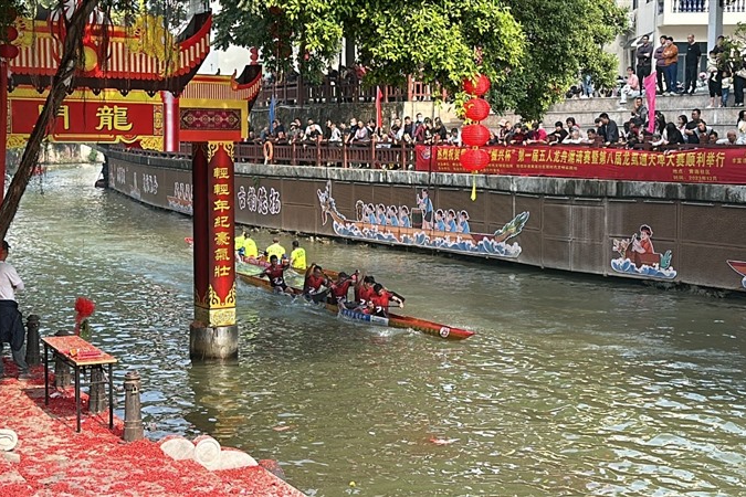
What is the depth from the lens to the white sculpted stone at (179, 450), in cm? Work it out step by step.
Opposite edges: (159, 447), (195, 447)
True size parallel to the image plane ≈ 35.8 cm
Size in the image = 195 − 159 = 36 px
Focal length ≈ 1110 px
Depth = focal length × true size / size in the image = 1110 × 35.8 / 36 = 1103.8 cm
